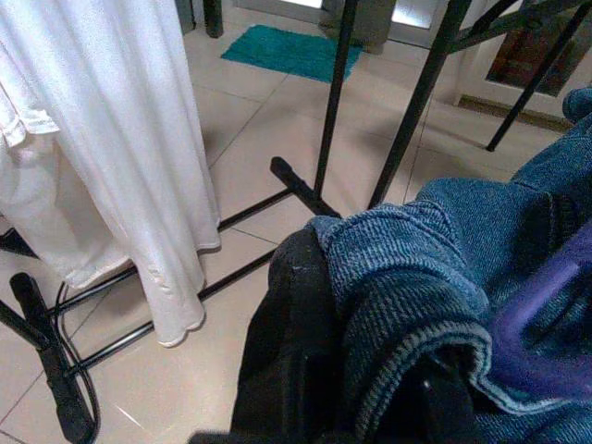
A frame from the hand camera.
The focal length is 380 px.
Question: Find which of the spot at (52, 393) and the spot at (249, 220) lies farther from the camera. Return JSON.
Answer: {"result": "spot at (249, 220)"}

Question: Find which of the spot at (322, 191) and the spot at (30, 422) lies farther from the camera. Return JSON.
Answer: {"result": "spot at (322, 191)"}

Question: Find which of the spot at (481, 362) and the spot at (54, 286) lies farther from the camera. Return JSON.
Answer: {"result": "spot at (54, 286)"}

